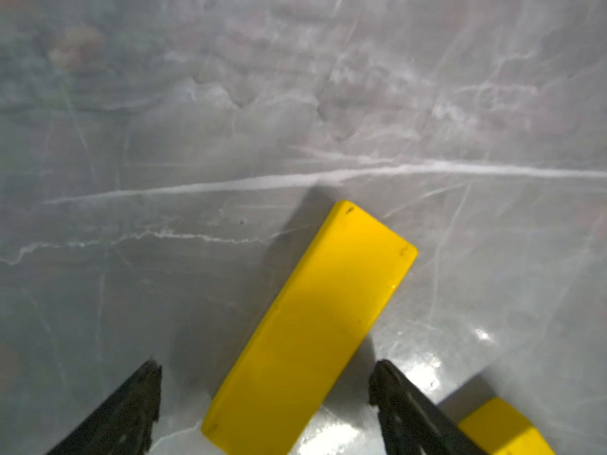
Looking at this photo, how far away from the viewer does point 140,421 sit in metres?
0.072

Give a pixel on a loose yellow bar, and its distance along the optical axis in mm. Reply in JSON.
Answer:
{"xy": [314, 327], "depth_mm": 88}

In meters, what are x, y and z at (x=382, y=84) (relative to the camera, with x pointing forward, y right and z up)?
(0.105, 0.030, 0.053)

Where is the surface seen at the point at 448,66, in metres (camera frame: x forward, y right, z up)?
(0.107, 0.055, 0.058)

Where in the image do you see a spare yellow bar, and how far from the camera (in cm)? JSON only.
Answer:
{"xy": [503, 427], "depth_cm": 9.7}

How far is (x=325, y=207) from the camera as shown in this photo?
0.103m

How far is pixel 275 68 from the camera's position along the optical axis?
0.334 feet

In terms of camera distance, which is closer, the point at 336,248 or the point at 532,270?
the point at 336,248

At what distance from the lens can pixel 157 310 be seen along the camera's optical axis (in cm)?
9.7

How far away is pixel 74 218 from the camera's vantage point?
0.095 m

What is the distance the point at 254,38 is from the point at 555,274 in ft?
0.474

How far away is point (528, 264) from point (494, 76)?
0.226 ft

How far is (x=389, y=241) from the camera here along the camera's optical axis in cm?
9.0

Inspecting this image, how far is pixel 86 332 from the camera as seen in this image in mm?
95

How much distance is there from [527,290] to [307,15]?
13.2cm

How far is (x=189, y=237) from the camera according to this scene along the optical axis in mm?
99

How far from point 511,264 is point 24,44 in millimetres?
215
